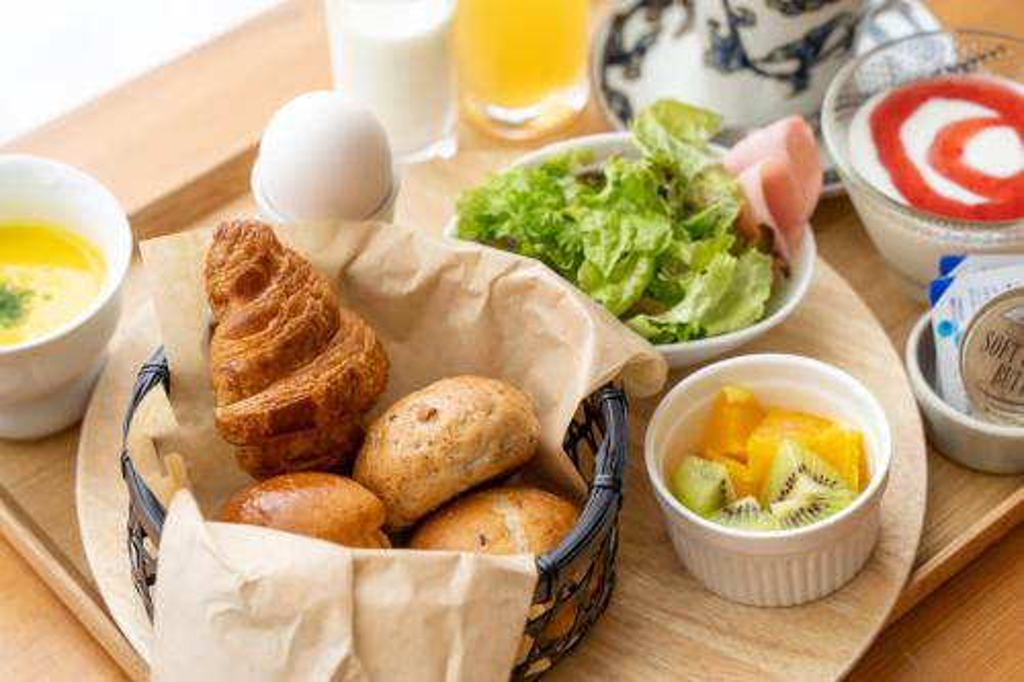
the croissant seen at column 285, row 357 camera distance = 29.1 inches.
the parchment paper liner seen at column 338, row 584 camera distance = 25.6 inches.
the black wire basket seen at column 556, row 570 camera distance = 26.5 inches.
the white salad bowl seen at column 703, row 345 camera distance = 31.7 inches.
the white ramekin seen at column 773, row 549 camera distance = 28.3 inches.
